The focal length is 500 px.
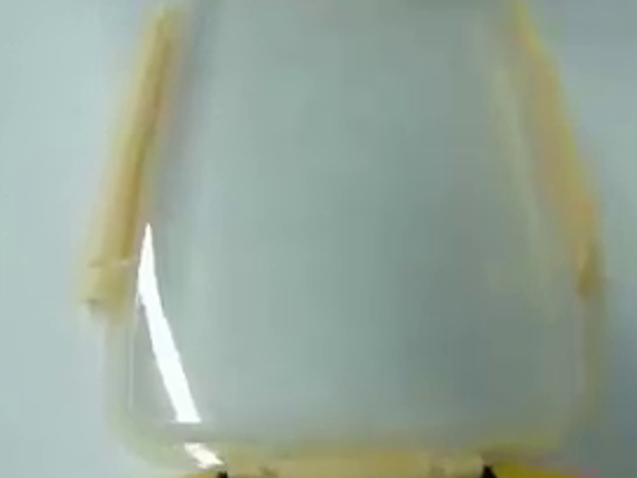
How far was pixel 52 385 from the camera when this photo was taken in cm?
13.5

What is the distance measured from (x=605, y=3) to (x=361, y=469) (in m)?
0.22

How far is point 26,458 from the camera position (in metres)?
0.13

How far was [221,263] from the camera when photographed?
0.481 feet

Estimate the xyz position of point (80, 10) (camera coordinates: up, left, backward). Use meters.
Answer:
(0.112, 0.119, -0.205)

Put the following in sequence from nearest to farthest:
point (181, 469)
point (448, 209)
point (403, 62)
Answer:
point (181, 469)
point (448, 209)
point (403, 62)

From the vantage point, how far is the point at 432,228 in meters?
0.15

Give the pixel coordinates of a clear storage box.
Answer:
(350,176)

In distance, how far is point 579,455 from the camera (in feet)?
0.38

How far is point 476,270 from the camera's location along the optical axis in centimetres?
13.9

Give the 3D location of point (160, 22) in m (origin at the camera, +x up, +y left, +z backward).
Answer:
(0.094, 0.070, -0.193)

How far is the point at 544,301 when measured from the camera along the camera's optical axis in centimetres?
13.4

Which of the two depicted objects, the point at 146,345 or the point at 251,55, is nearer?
the point at 146,345

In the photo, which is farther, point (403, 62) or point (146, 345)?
point (403, 62)

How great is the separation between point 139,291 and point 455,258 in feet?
0.32

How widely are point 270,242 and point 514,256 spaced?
7.3 cm

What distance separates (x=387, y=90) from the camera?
0.549 ft

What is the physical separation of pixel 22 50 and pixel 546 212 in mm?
241
